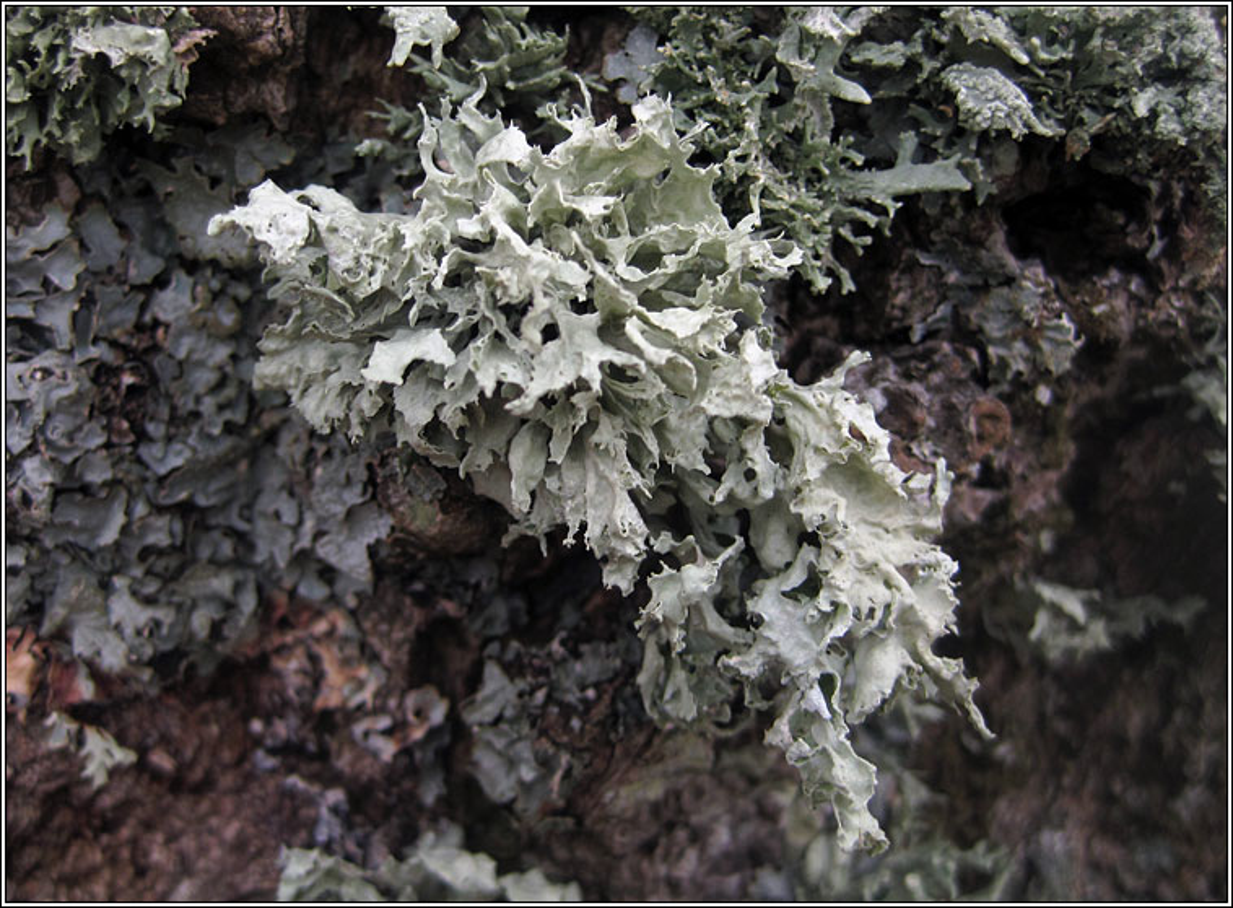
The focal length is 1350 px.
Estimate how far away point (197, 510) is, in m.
0.110
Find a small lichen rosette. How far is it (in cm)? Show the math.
Position in the image: (628, 415)
Opposite edges: (257, 187), (973, 715)
Span in pixels = sqrt((973 - 257)^2 + (715 - 187)^2) = 890 px
True span ≈ 6.0 cm
Distance = focal length * true span / span in pixels = 1350 * 6.0 / 890 = 9.1 cm
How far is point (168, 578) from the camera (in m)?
0.110
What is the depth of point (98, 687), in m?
0.109
